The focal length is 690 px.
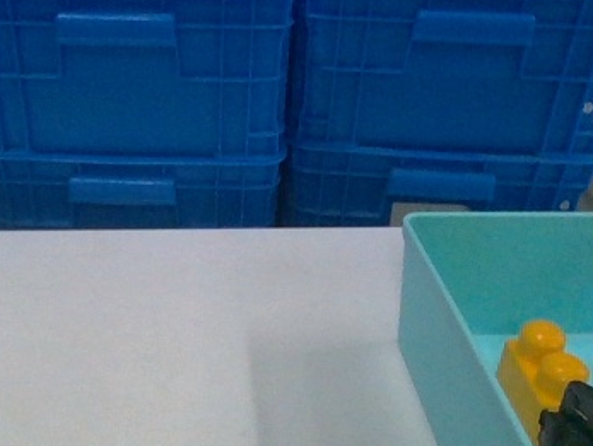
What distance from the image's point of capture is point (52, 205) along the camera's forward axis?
0.67m

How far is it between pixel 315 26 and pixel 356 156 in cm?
13.6

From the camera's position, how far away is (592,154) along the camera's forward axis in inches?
28.97

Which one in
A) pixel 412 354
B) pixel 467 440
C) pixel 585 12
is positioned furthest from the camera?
pixel 585 12

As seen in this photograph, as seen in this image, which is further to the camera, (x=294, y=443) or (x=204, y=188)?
(x=204, y=188)

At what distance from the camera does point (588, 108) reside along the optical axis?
0.71 metres

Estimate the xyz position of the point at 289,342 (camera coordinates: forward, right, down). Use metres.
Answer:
(0.504, -0.006, 0.087)

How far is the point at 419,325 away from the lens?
17.44 inches

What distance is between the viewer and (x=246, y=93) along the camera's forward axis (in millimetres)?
640

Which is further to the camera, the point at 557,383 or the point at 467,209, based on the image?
the point at 467,209

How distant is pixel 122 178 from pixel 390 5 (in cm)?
29.6

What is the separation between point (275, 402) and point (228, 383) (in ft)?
0.12

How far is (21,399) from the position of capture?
42.9 cm

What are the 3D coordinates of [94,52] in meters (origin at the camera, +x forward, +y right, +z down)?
(0.601, -0.179, -0.152)

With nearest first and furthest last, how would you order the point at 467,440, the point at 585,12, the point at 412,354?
the point at 467,440
the point at 412,354
the point at 585,12

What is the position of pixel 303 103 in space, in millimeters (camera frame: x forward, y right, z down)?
(695, 5, -118)

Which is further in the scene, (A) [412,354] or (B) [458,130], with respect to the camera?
(B) [458,130]

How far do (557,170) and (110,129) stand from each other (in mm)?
446

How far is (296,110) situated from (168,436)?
390mm

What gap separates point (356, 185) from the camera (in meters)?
0.73

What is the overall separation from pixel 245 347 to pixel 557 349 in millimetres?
202

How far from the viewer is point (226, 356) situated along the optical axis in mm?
485

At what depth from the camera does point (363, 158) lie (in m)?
0.71
